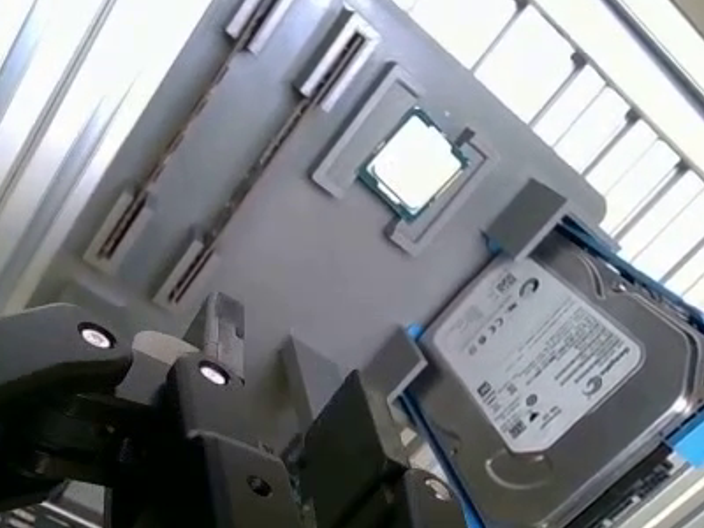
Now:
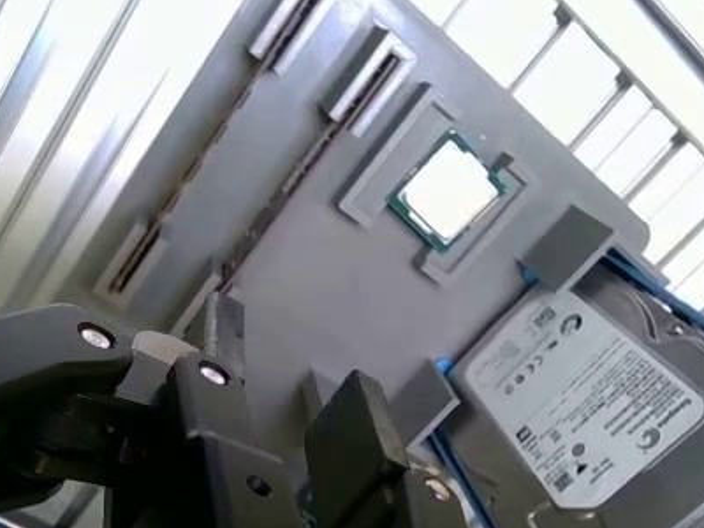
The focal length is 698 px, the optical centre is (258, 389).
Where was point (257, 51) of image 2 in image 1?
[233, 31]
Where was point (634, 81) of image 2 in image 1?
[588, 61]
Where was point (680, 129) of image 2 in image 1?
[632, 107]
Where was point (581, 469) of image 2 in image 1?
[533, 416]
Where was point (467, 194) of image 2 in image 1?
[432, 166]
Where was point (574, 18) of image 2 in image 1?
[531, 2]
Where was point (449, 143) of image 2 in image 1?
[414, 118]
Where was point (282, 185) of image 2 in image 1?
[259, 158]
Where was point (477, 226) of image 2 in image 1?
[443, 197]
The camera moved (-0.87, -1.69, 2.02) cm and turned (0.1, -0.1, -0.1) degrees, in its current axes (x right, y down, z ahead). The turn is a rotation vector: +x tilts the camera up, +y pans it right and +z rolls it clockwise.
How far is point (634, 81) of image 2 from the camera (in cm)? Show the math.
In image 1: (588, 61)
Lens distortion: small
With the camera's turn undone = (588, 61) rotated by (-0.1, 0.1, 0.1) degrees = (590, 63)
Parallax in x = 590 − 634 = -44 px
Pixels from centre = 590 − 258 = 332 px
Depth = (focal length × move right − pixels from centre × move ahead) / parallax = (698 × (-0.87) − 332 × 2.02) / (-44) = (-607.26 − 670.64) / (-44) = -1277.9 / (-44) = 29.0 cm
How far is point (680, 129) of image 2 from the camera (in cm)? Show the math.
In image 1: (632, 107)
Lens distortion: small
With the camera's turn undone = (632, 107) rotated by (-0.1, 0.1, 0.1) degrees = (634, 109)
Parallax in x = 634 − 680 = -46 px
Pixels from centre = 634 − 258 = 376 px
Depth = (focal length × move right − pixels from centre × move ahead) / parallax = (698 × (-0.87) − 376 × 2.02) / (-46) = (-607.26 − 759.52) / (-46) = -1366.78 / (-46) = 29.7 cm
